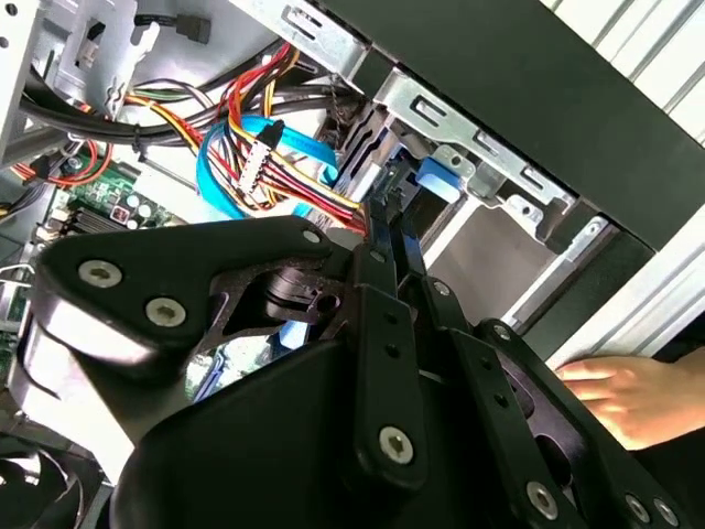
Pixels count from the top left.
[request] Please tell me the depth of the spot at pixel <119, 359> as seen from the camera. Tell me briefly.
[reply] Close to 3 in.
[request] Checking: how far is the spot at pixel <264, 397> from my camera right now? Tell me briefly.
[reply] Looks like 3 in.
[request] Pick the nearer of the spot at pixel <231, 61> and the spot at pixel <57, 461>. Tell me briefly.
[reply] It's the spot at pixel <231, 61>.
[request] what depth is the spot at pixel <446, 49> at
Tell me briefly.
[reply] About 5 in from the camera.
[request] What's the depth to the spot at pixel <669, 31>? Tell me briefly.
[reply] 11 in or so.
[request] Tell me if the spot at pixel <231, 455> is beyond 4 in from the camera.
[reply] No
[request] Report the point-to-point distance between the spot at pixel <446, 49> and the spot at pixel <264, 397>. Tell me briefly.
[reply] 4 in
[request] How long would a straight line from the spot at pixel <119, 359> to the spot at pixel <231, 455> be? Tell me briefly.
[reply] It comes to 1 in.
